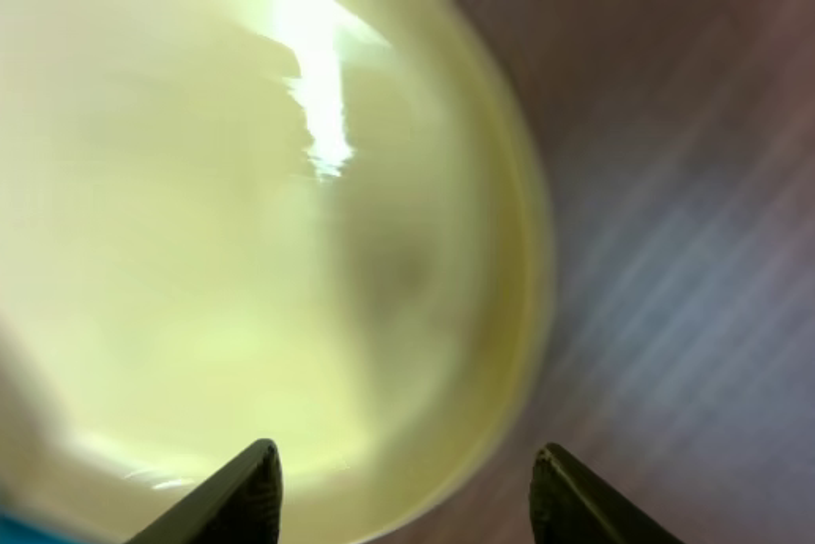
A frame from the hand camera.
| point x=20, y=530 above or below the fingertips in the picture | below |
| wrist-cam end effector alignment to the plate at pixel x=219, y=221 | left 48 millimetres, then up 30 millimetres |
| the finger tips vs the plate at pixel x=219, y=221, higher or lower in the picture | lower |
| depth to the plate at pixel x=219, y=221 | 133 millimetres |
